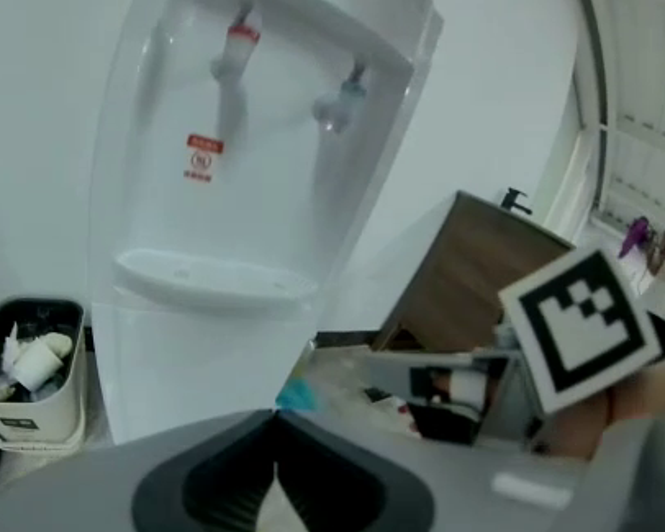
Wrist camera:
Compute the depth of the grey tap at column 343, row 103 in camera coordinates. Measure in cm. Digits only. -> 21.3
Looking at this photo, would you say the spot at pixel column 377, row 403 is nearer to the camera than the spot at pixel column 146, row 400? (yes/no) -> No.
From the camera, how far is the spot at pixel column 298, row 252 (cm)? Digits only. -> 30.7
How long would a straight line from the grey tap at column 343, row 103 to the spot at pixel column 274, row 310 be (cm)? Digits only. -> 23.5
